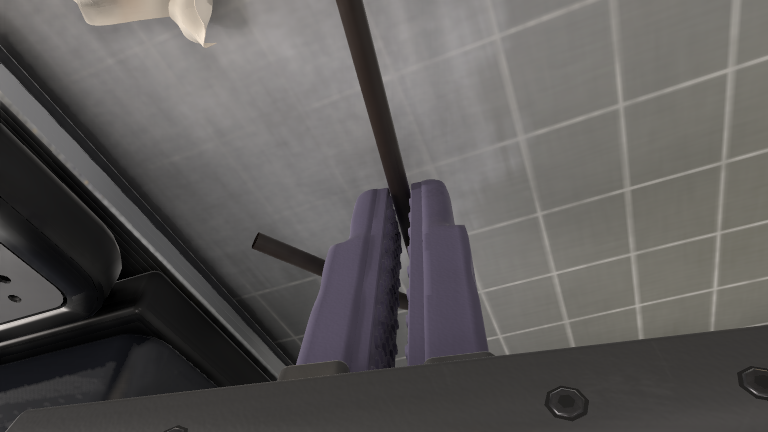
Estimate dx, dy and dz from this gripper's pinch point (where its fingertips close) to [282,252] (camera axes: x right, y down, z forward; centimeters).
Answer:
(-4.1, 1.3, 0.8)

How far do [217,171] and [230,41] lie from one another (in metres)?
0.056

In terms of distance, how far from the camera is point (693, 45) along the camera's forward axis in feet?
0.523

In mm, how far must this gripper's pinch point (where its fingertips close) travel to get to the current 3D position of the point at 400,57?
54

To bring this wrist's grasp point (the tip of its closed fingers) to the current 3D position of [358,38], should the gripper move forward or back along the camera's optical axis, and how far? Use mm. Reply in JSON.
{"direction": "back", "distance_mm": 40}

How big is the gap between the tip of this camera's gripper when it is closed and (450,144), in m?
0.046

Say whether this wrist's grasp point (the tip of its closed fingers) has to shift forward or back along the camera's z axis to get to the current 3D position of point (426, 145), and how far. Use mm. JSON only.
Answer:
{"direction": "forward", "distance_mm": 34}

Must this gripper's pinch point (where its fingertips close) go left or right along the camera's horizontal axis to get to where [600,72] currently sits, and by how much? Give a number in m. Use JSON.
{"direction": "right", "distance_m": 0.067}

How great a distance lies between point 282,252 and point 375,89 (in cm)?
6.7

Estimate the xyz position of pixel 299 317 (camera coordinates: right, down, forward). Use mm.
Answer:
(-45, 54, 258)

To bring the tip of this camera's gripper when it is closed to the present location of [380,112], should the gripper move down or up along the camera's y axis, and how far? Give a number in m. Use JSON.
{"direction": "up", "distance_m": 0.026}

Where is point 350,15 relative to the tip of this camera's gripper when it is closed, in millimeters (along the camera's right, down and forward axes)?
(-15, -44, -44)

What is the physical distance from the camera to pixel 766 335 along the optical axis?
5.8 centimetres

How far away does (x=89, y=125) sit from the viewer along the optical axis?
0.182 m

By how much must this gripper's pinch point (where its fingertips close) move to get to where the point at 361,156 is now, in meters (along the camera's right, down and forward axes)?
(-0.016, -0.022, 0.038)

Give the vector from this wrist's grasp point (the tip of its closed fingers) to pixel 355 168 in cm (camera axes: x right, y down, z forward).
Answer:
(-1.8, -1.8, 4.2)

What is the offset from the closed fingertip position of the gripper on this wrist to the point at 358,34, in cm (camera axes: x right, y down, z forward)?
(-1.3, -4.1, -4.1)

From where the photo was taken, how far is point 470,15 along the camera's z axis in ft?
0.506

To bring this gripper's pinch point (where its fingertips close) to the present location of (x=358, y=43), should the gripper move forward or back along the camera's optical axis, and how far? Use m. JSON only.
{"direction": "back", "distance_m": 0.039}

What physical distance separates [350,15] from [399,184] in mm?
49
